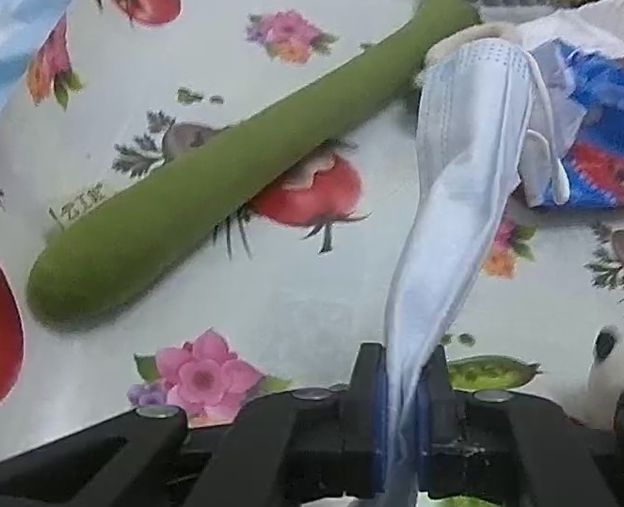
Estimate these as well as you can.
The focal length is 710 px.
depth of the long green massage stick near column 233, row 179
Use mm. 313
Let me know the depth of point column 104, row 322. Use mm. 272
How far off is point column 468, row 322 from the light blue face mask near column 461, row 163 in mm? 162
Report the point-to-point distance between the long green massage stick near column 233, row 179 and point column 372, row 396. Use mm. 214
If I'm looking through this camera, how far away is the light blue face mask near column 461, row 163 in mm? 166
